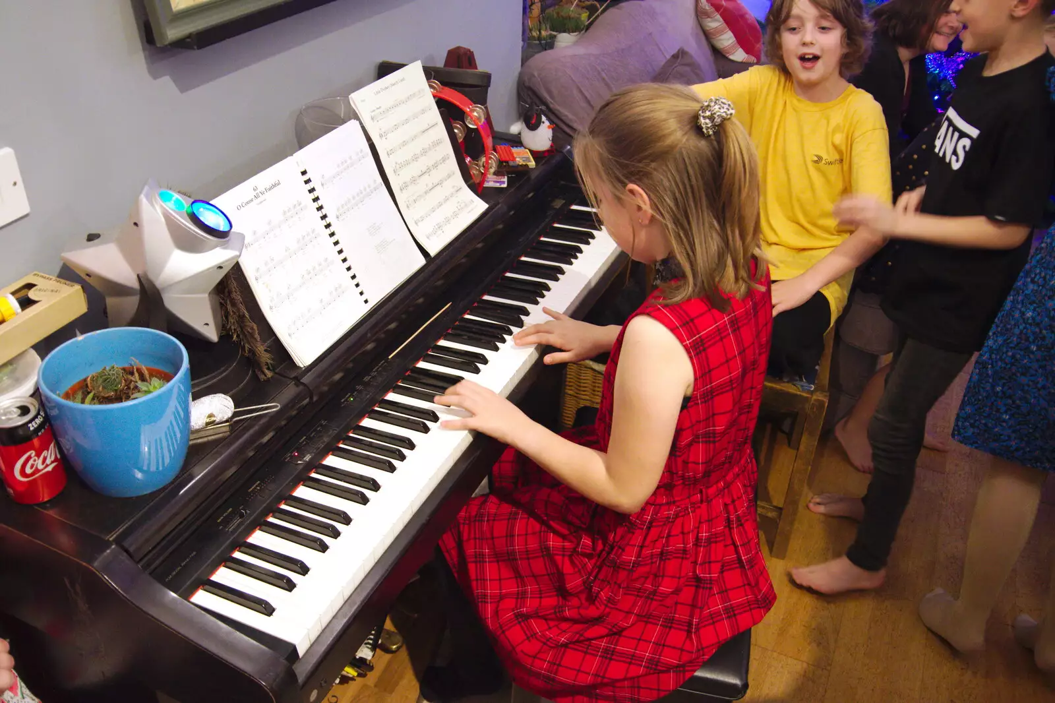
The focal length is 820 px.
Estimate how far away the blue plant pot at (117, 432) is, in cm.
112.6
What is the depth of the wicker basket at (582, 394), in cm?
246.9
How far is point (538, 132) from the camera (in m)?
2.213
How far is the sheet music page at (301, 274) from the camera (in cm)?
141.9
